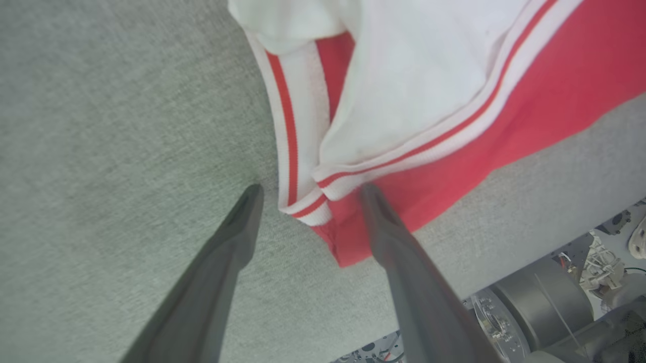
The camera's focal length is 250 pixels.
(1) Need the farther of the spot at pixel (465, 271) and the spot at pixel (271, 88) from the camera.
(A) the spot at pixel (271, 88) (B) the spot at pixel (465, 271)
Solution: (B) the spot at pixel (465, 271)
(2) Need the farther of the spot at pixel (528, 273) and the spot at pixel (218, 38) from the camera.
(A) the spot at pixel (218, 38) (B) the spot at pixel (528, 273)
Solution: (B) the spot at pixel (528, 273)
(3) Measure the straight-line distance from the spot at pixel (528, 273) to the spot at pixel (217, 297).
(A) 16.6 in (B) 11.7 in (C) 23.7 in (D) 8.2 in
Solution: (A) 16.6 in
